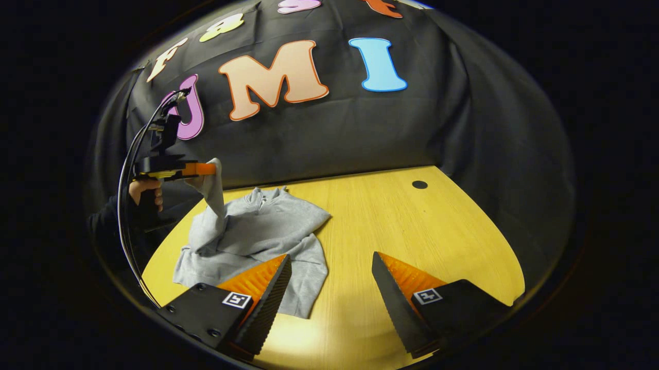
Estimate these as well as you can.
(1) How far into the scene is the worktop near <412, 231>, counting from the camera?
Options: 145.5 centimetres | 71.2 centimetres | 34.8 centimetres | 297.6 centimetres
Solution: 34.8 centimetres
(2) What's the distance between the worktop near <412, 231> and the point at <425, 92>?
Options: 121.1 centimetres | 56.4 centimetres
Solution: 56.4 centimetres
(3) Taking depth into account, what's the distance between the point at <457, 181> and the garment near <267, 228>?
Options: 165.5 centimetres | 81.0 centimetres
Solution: 81.0 centimetres
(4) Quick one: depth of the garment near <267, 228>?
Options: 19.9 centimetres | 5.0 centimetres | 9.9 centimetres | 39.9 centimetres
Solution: 39.9 centimetres
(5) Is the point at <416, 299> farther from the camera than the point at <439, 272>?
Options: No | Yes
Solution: No
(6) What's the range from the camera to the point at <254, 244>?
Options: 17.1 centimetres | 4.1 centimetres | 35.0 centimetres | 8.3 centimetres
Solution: 35.0 centimetres
